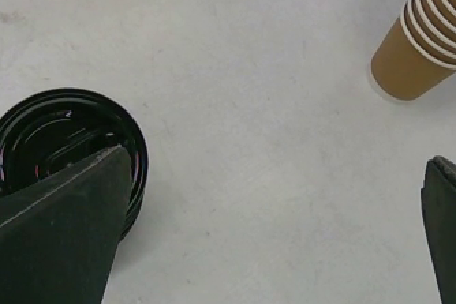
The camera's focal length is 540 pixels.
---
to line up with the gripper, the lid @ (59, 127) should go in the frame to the right.
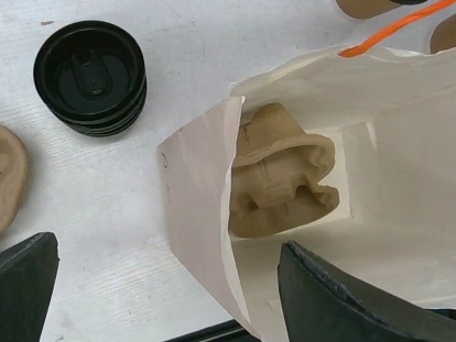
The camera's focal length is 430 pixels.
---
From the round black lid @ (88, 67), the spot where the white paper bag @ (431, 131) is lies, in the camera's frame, 28.0 cm to the right, 5.7 cm down and 2.3 cm back.
